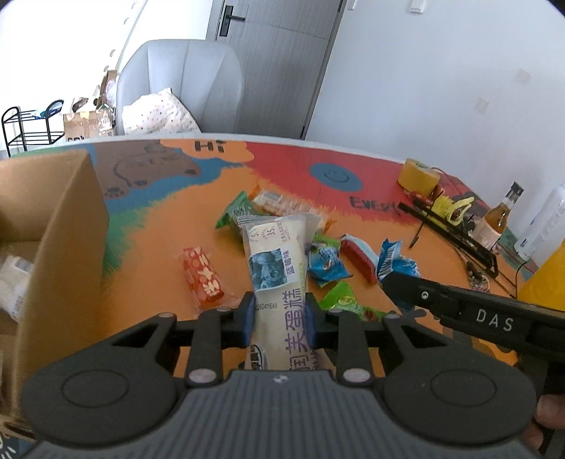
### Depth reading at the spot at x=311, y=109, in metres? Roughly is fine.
1.87

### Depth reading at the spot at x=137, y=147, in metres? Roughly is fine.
0.38

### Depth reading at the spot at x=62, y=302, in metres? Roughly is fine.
0.12

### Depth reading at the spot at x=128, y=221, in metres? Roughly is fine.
0.26

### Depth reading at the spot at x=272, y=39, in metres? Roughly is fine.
1.44

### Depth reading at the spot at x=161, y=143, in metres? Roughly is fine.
0.40

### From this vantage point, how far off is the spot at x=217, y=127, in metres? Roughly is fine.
0.89

